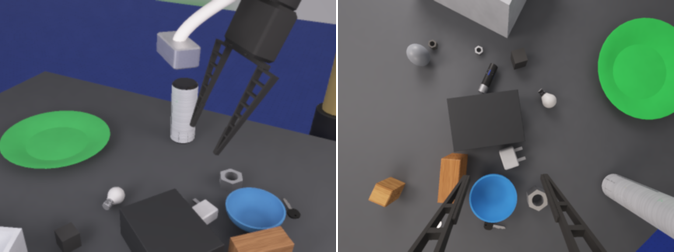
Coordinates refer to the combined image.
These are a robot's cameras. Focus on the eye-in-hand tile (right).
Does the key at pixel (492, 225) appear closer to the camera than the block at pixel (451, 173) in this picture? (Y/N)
N
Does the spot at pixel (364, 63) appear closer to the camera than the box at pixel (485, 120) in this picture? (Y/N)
N
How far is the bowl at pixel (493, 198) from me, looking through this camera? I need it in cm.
27.7 centimeters
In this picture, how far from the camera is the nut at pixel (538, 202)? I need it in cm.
27.4 centimeters
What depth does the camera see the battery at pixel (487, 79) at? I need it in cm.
26.6 centimeters
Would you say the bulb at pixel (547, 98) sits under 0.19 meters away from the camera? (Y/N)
N
